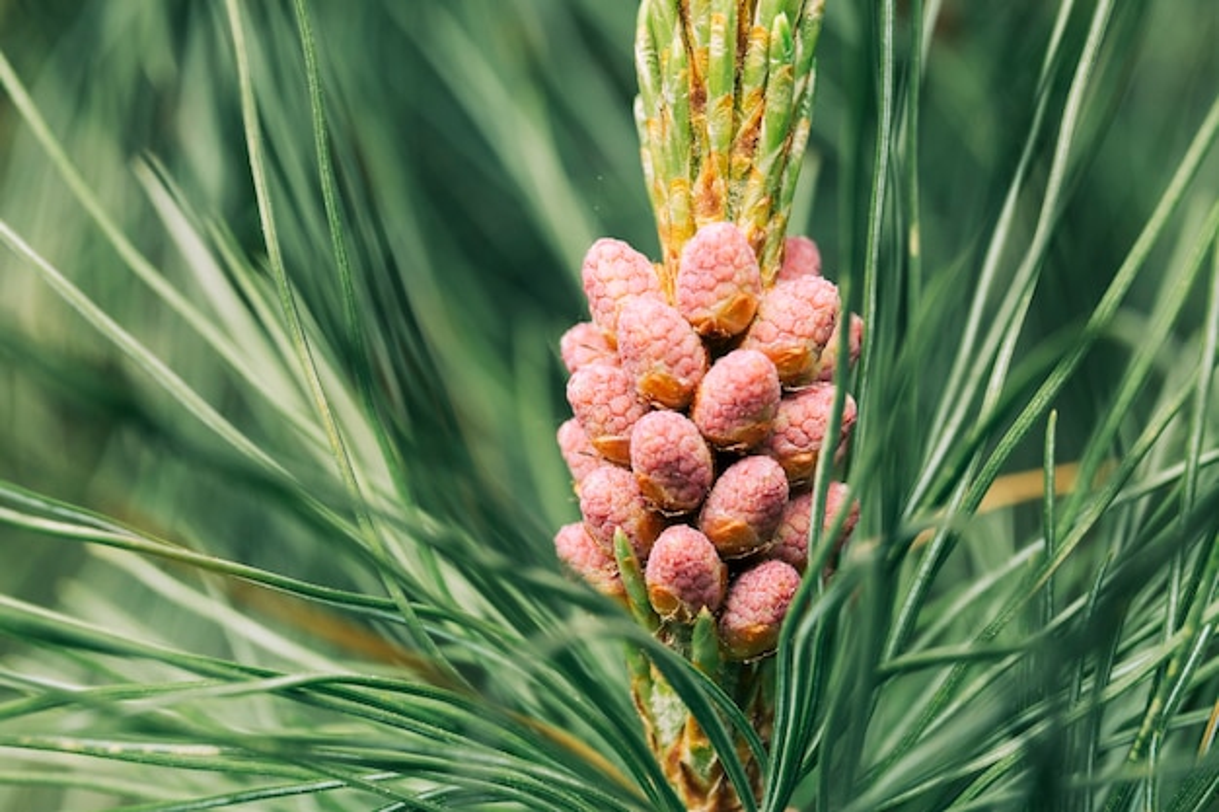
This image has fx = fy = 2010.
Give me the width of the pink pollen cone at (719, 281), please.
0.8 cm
